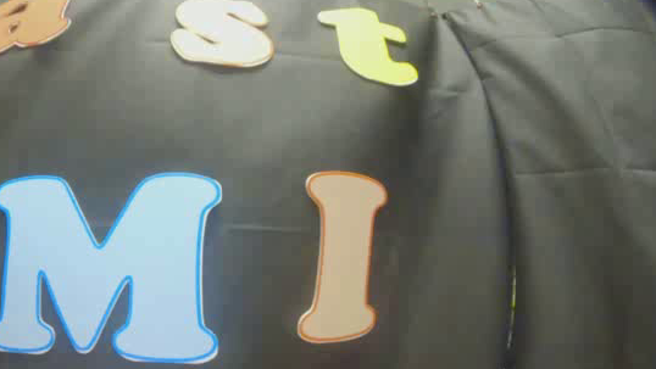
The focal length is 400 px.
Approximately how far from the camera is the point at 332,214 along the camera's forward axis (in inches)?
24.18

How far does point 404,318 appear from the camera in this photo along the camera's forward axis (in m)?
0.642

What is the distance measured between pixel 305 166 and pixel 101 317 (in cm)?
38.7

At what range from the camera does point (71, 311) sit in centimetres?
40.6

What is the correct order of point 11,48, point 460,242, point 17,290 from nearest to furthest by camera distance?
point 17,290, point 11,48, point 460,242

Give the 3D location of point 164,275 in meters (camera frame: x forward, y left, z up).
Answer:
(0.470, 0.208, -0.129)

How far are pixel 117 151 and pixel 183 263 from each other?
200mm

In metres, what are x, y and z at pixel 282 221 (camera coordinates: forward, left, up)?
(0.575, 0.066, -0.060)

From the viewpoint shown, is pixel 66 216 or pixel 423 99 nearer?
pixel 66 216

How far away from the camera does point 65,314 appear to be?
1.317ft

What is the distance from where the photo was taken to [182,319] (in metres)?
0.467

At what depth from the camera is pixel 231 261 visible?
1.707ft

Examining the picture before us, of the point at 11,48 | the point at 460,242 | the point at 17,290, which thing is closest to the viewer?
the point at 17,290

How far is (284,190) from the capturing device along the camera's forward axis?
0.595 metres

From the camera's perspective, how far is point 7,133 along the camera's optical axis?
1.440 feet

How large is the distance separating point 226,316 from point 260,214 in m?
0.168

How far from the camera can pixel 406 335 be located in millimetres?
637

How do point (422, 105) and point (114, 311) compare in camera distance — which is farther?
point (422, 105)

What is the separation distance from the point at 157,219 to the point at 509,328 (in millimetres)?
720

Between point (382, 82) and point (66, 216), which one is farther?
point (382, 82)

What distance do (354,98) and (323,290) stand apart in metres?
0.389

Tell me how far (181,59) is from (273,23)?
22.1cm

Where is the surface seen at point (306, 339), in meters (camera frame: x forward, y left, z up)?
(0.548, 0.024, -0.251)
